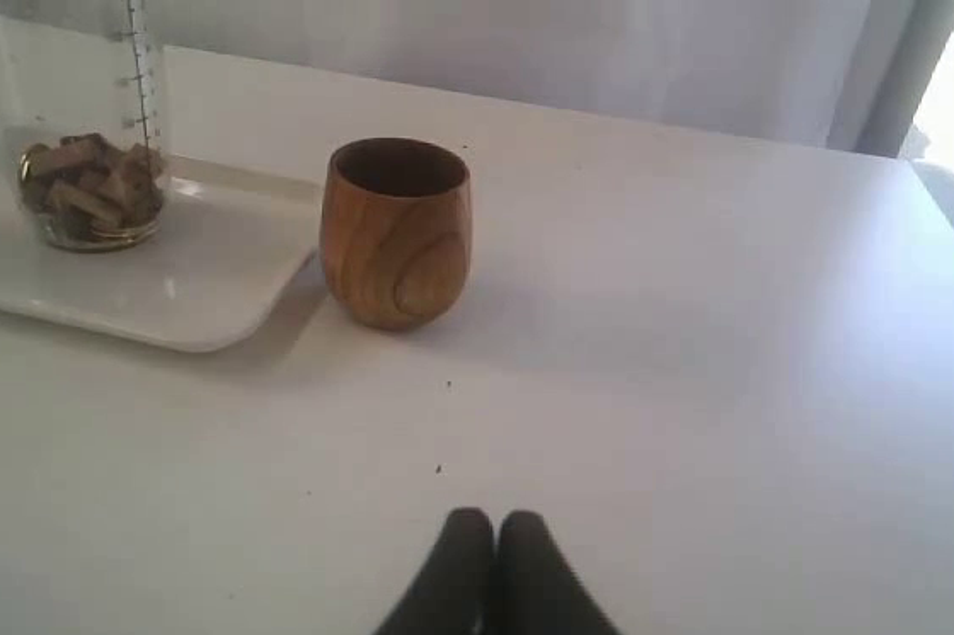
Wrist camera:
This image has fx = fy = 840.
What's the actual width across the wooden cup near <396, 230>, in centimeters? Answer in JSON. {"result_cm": 7.1}
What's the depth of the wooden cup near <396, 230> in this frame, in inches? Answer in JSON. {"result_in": 14.8}
